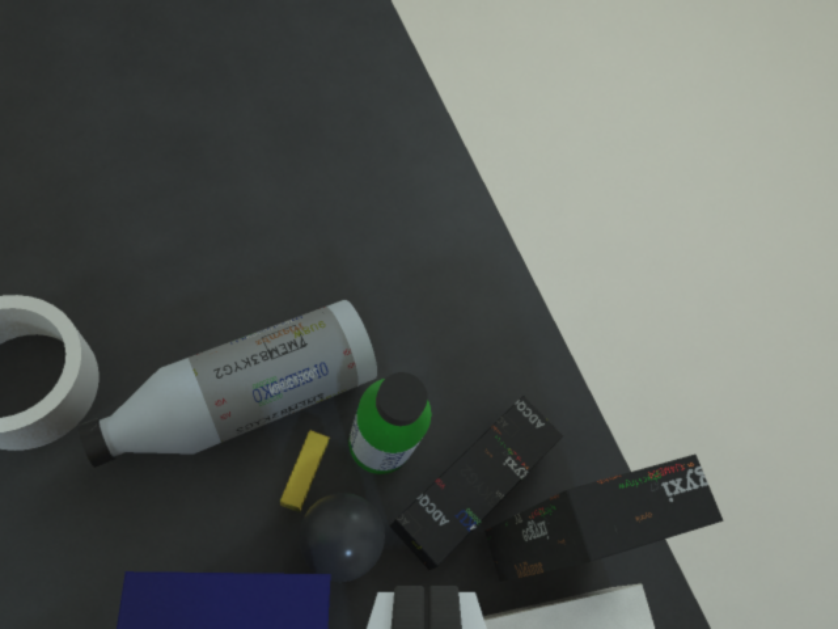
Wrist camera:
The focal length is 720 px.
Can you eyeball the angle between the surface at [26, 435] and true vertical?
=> 0 degrees
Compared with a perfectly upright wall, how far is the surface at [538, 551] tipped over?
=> 0 degrees
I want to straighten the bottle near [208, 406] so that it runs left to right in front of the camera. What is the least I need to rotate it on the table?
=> 26 degrees
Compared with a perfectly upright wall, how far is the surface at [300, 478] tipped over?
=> 90 degrees
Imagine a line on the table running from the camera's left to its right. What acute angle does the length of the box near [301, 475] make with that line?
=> 71 degrees
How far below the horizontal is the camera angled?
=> 65 degrees
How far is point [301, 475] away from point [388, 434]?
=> 9.3 centimeters
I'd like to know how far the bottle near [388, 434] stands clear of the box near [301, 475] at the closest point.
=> 1.5 centimeters
